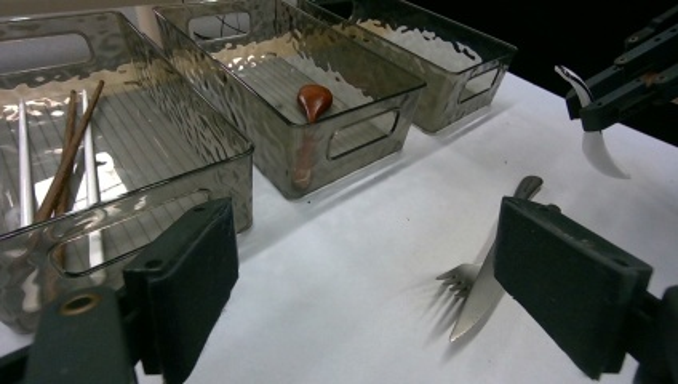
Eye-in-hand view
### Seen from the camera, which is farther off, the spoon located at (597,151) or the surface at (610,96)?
The spoon located at (597,151).

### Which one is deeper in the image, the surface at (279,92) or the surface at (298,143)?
The surface at (279,92).

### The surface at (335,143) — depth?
14.1 inches.

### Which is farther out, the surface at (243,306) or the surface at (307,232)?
The surface at (307,232).

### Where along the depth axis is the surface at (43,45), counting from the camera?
12.7 inches.

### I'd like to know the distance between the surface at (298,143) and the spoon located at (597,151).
10.0 inches.

